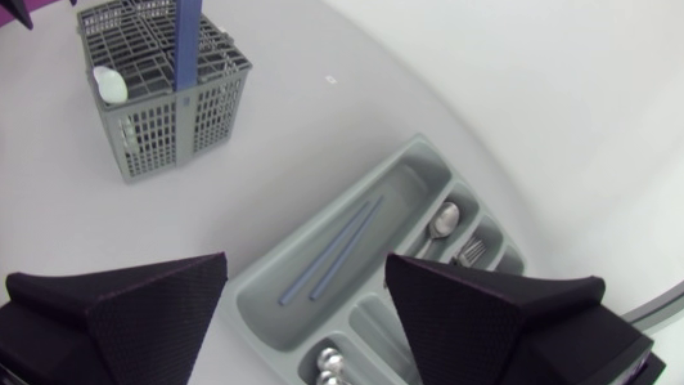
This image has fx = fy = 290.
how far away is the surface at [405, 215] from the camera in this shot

403 millimeters

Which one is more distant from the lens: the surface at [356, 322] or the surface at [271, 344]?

The surface at [356, 322]

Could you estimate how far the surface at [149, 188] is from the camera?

265 millimeters

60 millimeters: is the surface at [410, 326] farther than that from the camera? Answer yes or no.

Yes

